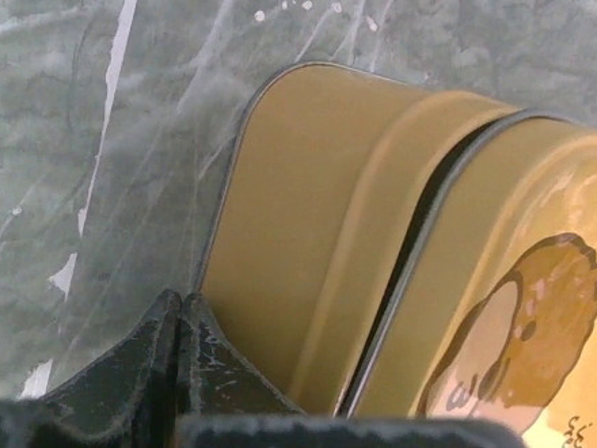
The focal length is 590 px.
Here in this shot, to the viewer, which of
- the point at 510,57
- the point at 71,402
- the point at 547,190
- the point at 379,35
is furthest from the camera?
the point at 510,57

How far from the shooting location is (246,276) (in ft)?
0.45

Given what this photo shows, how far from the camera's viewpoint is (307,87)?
0.446 ft

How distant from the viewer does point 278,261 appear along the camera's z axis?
13.0cm

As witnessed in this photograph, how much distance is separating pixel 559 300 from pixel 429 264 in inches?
1.22

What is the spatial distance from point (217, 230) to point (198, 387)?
66 mm

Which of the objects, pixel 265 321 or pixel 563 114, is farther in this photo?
pixel 563 114

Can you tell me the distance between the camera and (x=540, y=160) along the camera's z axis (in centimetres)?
10.2

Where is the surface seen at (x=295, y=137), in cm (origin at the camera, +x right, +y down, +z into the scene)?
(-0.1, -1.9, 12.9)

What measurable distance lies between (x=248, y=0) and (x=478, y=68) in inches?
3.19

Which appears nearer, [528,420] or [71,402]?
[71,402]

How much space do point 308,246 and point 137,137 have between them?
0.05 m

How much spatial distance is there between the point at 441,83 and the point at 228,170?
72 mm

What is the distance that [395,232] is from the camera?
11.1cm

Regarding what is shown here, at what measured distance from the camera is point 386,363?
0.11m

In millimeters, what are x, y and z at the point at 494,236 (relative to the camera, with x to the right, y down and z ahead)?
(32, 2, 102)

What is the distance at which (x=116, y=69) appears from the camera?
0.12 m

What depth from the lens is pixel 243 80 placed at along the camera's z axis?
0.14 meters

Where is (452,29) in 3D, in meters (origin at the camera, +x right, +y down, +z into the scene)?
(0.042, -0.054, 0.172)

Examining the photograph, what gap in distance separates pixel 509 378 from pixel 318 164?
0.188 ft

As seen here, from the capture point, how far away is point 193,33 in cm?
12.9

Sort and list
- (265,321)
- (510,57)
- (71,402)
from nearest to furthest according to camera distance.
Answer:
(71,402)
(265,321)
(510,57)

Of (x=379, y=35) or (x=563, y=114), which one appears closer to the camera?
(x=379, y=35)
